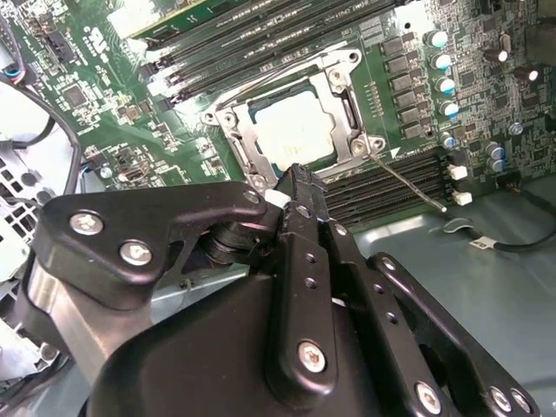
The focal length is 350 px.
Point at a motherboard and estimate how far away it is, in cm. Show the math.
Pixel: (178, 91)
Edge pixels: (63, 114), (546, 114)
Apparent span = 546 - 63 = 483 px
True span ≈ 30.3 cm
Depth = focal length × true span / apparent span = 350 × 30.3 / 483 = 22.0 cm
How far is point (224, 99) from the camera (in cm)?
21.1
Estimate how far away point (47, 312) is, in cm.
7.2
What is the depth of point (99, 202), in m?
0.076
